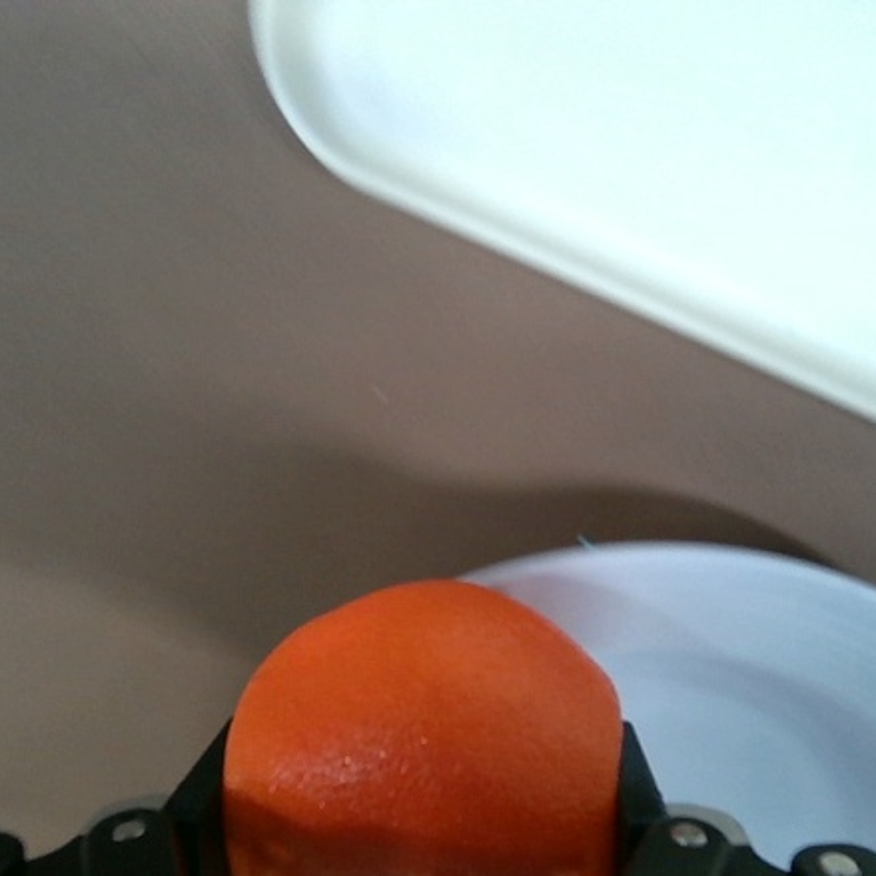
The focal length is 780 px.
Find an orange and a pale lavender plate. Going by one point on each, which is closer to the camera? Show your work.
Orange: pixel (424, 729), depth ≈ 12.3 cm
Pale lavender plate: pixel (833, 739), depth ≈ 20.6 cm
Compare the depths: 12.3 < 20.6
Answer: orange
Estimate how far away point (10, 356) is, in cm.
20.2
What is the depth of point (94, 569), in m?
0.224
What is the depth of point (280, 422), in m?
0.202
